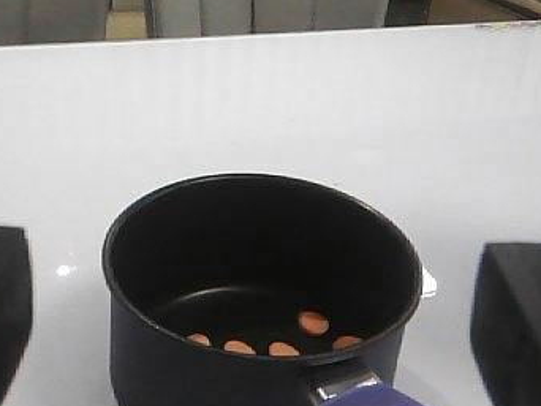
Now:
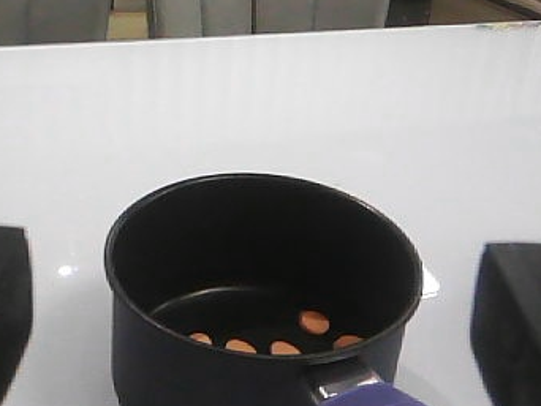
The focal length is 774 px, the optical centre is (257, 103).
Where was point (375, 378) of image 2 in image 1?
[374, 379]
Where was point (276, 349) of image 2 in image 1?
[274, 350]
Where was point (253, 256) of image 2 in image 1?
[252, 257]
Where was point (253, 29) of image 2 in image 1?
[252, 28]
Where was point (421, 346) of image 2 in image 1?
[420, 347]
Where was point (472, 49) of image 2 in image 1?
[471, 49]
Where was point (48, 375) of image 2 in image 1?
[46, 376]
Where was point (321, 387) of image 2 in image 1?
[321, 389]
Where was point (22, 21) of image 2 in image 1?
[21, 20]
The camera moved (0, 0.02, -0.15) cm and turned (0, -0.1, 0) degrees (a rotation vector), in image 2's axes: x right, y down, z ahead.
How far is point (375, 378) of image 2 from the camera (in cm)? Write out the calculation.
In image 1: (374, 379)
Lens distortion: small
With the camera's turn undone = (374, 379) rotated by (0, 0.1, 0) degrees = (375, 379)
Disparity in y = 379 − 378 = 1 px, too small to triangulate
Depth ≈ 35.3 cm
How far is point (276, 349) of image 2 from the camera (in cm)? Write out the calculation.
In image 1: (274, 350)
Lens distortion: small
With the camera's turn undone = (274, 350) rotated by (0, 0.1, 0) degrees = (275, 350)
Disparity in x = 275 − 276 = -1 px, too small to triangulate
Depth ≈ 46.8 cm
